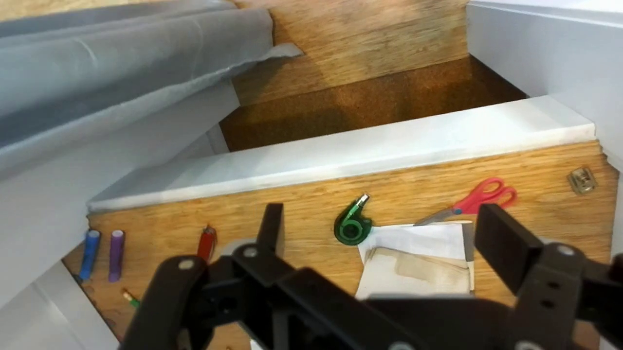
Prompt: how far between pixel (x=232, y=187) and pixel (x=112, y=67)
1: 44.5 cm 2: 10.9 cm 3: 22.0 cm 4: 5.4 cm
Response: 3

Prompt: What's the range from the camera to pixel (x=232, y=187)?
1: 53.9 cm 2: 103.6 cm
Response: 1

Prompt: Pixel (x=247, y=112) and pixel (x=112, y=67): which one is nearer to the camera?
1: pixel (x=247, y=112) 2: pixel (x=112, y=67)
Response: 2

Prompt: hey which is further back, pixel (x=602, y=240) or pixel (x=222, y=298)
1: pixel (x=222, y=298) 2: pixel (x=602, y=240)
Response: 2

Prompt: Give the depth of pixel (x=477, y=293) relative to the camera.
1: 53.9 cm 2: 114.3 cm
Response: 1

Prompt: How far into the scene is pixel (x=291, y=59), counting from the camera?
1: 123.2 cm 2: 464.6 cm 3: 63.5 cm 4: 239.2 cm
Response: 1

